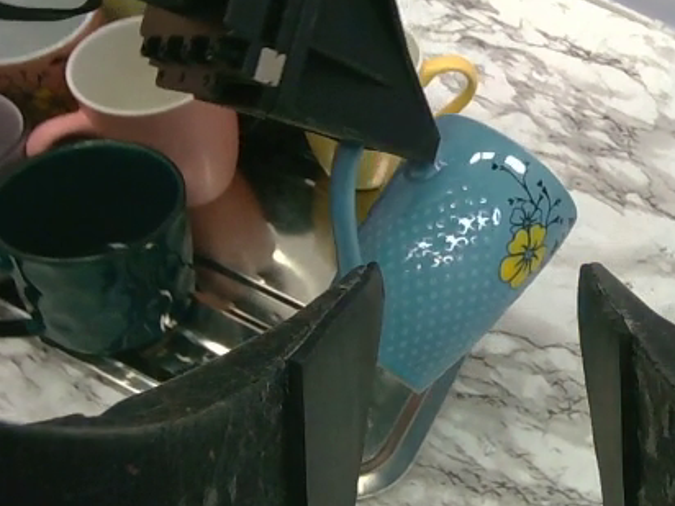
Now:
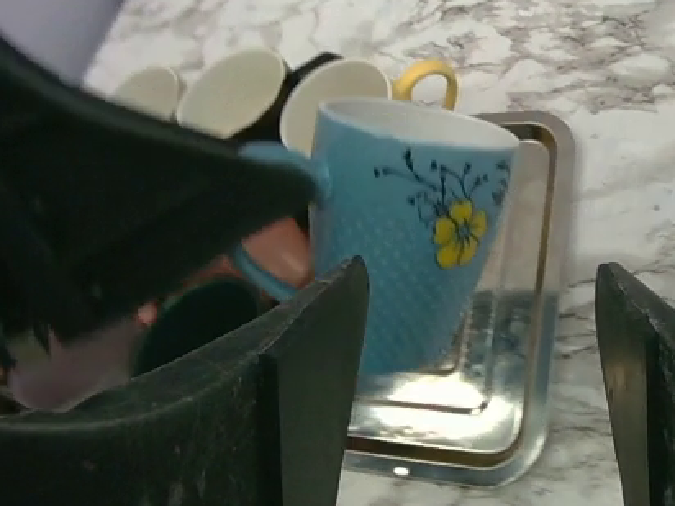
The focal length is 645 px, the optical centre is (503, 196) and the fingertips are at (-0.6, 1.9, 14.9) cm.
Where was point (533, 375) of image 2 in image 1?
[421, 402]
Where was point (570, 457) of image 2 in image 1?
[425, 498]
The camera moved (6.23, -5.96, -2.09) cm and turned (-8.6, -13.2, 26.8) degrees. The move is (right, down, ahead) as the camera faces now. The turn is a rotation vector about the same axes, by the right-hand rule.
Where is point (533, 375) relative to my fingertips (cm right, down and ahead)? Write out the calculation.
Match in image 1: (421, 402)
Lens distortion: small
Corrected for the turn = (421, 402) rotated by (8.6, 13.2, -26.8) degrees = (643, 285)
Disparity in x = 643 − 533 = 110 px
Pixels from centre = 643 − 503 = 140 px
Depth = (focal length × move right − pixels from centre × move ahead) / disparity = (645 × 6.23 − 140 × (-2.09)) / 110 = (4018.35 − (-292.6)) / 110 = 4310.95 / 110 = 39.2 cm
Right of the camera = (x − centre x) × depth / focal length = (533 − 503) × 39.2 / 645 = 1.8 cm
Down from the camera = (y − centre y) × depth / focal length = (375 − 196) × 39.2 / 645 = 10.9 cm
From the fingertips = (right, down, depth) − fingertips = (1.8, 10.9, 39.2) − (-0.6, 1.9, 14.9) = (2.4, 9.0, 24.3) cm
Between the fingers? no
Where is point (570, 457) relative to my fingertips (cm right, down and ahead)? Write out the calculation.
Match in image 1: (425, 498)
Lens distortion: small
Corrected for the turn = (425, 498) rotated by (8.6, 13.2, -26.8) degrees = (688, 364)
Disparity in x = 688 − 570 = 118 px
Pixels from centre = 688 − 503 = 185 px
Depth = (focal length × move right − pixels from centre × move ahead) / disparity = (645 × 6.23 − 185 × (-2.09)) / 118 = (4018.35 − (-386.65)) / 118 = 4405 / 118 = 37.3 cm
Right of the camera ≈ 4.0 cm
Down from the camera ≈ 15.3 cm
From the fingertips = (right, down, depth) − fingertips = (4.0, 15.3, 37.3) − (-0.6, 1.9, 14.9) = (4.6, 13.4, 22.4) cm
Between the fingers? no
